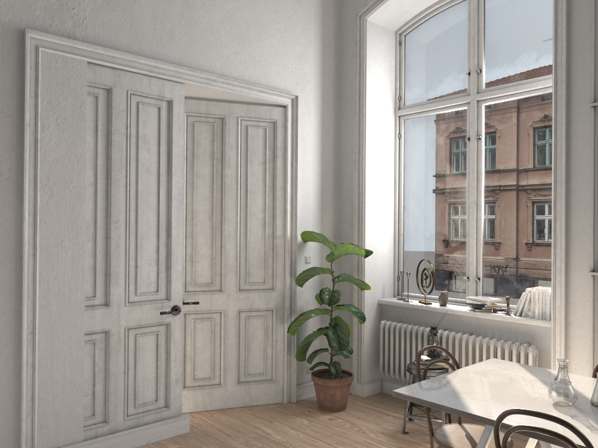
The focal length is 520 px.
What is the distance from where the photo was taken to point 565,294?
3.68 m

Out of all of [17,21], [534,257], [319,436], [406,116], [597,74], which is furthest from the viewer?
[406,116]

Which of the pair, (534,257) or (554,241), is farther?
(534,257)

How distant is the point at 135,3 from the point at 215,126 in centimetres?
121

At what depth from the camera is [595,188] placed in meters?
3.57

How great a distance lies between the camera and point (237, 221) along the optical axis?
4752 mm

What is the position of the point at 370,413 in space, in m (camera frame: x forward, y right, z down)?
(4.64, 0.64, 1.66)

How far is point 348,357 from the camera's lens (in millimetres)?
4935

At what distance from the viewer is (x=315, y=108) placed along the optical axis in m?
5.16

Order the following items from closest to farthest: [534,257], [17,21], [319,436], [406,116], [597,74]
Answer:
[17,21] → [597,74] → [319,436] → [534,257] → [406,116]

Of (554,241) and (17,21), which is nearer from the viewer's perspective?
(17,21)

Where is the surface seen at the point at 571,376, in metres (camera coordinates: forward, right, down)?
(3.07, 1.61, 0.88)

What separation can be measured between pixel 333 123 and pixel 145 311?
106 inches

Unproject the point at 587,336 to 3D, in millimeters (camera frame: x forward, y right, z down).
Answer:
(3604, 2010, 755)

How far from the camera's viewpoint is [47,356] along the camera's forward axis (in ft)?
11.4

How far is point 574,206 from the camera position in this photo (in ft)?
12.1

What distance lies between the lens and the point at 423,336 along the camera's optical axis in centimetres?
477

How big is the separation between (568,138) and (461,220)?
1373 mm

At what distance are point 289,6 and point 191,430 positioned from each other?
3910mm

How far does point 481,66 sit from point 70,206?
12.1 ft

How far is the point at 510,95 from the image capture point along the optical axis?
4.54 metres

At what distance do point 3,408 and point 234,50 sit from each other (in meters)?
3.24
